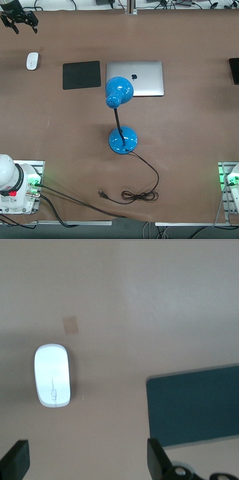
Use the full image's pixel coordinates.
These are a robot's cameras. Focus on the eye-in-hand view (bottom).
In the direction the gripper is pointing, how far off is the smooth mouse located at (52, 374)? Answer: 19.7 cm.
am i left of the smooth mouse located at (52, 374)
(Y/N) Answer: N.
